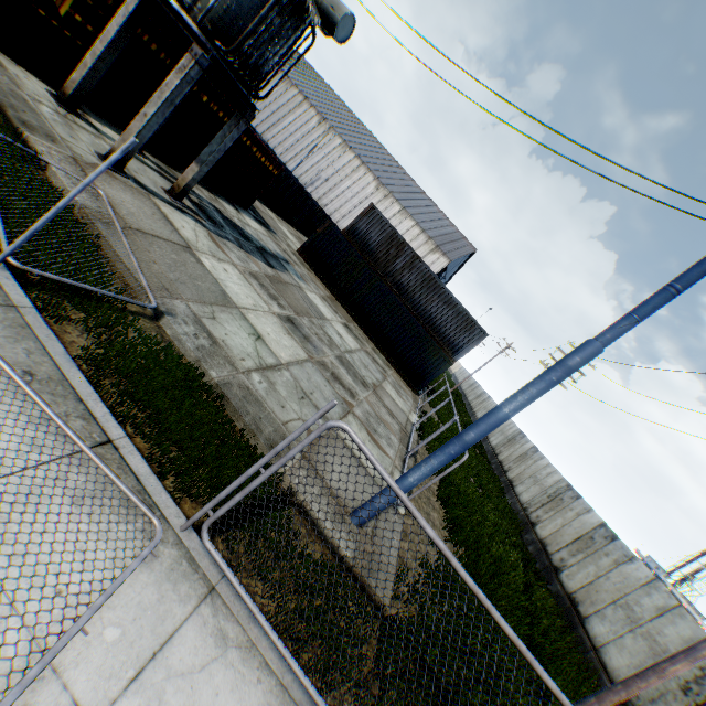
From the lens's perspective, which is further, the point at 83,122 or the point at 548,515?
the point at 548,515

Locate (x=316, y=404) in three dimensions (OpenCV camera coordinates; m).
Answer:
(-0.92, 1.28, 8.83)

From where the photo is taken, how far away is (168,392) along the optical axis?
5086mm

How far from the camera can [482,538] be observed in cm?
1171

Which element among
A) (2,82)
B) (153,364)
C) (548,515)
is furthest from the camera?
(548,515)

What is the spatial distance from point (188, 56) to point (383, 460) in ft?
36.0

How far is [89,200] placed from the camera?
683 cm

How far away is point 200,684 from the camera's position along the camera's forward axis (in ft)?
9.64

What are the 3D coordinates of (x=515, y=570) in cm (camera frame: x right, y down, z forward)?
(544, 729, 1180)

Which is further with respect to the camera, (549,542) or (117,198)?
(549,542)

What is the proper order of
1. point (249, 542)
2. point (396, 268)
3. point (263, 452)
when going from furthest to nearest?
point (396, 268)
point (263, 452)
point (249, 542)

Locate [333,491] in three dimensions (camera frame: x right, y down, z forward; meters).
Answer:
(-0.37, 2.62, 6.68)

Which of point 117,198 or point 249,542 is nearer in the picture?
point 249,542

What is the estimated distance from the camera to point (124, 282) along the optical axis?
6.23 metres

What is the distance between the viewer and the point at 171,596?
127 inches

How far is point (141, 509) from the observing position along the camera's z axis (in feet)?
11.6

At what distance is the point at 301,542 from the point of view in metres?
5.33

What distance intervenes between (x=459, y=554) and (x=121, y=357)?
10.0 metres

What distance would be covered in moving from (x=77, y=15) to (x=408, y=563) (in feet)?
50.0

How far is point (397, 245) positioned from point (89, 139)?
60.8ft

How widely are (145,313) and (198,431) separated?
2.49m

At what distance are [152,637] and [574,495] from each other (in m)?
20.8

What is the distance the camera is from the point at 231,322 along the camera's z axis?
8.14 m
